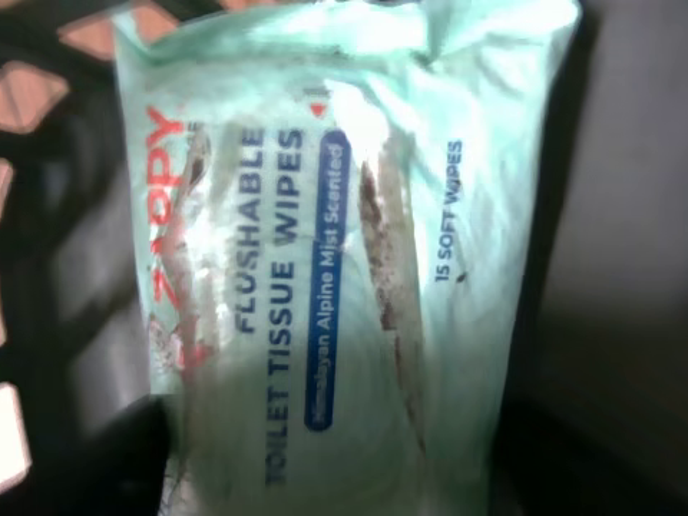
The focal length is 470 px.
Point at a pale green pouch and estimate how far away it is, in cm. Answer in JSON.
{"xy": [331, 121], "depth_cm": 7.0}
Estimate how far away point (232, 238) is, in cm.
7.3
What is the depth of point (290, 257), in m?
0.072
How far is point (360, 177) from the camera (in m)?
0.071
